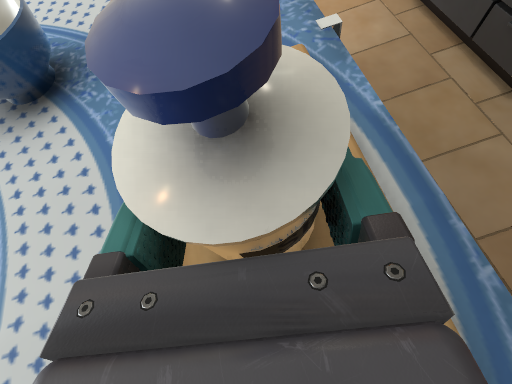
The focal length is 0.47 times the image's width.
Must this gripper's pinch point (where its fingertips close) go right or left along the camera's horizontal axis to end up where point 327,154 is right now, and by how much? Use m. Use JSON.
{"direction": "right", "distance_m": 0.024}

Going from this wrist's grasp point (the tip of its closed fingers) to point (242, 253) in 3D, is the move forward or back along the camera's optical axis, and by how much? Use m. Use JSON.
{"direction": "back", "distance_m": 0.033}

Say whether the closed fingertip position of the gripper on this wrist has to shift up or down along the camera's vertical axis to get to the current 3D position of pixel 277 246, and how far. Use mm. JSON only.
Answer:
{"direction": "down", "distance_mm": 31}

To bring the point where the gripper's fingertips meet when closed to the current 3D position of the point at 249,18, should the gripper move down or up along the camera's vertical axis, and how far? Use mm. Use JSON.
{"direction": "up", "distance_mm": 21}

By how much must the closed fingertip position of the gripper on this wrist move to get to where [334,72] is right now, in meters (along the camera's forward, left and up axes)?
(0.119, -0.083, 0.110)

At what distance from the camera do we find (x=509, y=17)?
3.034 feet

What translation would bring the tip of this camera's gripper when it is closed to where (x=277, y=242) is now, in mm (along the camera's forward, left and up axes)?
(-33, -13, -28)

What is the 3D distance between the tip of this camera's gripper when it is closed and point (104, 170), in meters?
0.18

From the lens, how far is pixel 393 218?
0.07 metres

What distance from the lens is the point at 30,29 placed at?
0.850 ft

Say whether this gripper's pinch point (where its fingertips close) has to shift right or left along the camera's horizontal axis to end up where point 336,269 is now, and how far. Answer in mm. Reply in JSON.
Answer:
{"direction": "right", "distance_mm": 25}

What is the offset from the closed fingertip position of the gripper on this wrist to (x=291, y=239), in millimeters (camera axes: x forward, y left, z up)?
(-27, -20, -28)

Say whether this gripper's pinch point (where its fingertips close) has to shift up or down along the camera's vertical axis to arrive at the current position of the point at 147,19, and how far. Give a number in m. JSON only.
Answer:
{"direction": "up", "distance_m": 0.021}

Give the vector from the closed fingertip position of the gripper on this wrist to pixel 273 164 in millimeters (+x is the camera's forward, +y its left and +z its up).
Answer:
(-63, -10, -1)

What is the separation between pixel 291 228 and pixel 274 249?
1.7cm

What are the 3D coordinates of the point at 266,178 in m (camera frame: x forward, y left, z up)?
(0.067, -0.003, 0.004)

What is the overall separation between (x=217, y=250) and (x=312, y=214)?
0.134 ft

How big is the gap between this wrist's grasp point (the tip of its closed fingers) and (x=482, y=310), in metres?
0.17

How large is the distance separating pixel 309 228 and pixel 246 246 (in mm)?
41

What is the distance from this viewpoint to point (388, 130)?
0.709 feet
